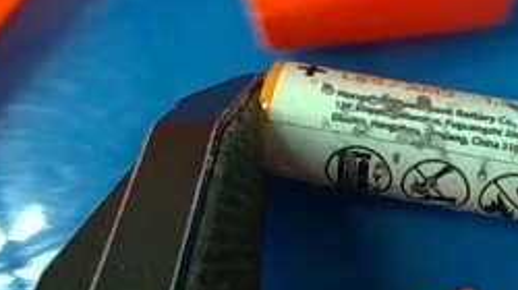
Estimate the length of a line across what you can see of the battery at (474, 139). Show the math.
Real span ≈ 1.3 cm
Edges: (462, 207), (482, 95)
Span in pixels = √((482 - 462)² + (207 - 95)²) = 114 px
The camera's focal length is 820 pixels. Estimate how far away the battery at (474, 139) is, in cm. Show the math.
Depth = focal length × real span / span in pixels = 820 × 1.3 / 114 = 9.4 cm
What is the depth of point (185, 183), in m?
0.08
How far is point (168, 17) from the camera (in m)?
0.11
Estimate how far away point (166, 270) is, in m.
0.07
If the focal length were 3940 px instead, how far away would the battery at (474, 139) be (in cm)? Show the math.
Depth = focal length × real span / span in pixels = 3940 × 1.3 / 114 = 44.9 cm
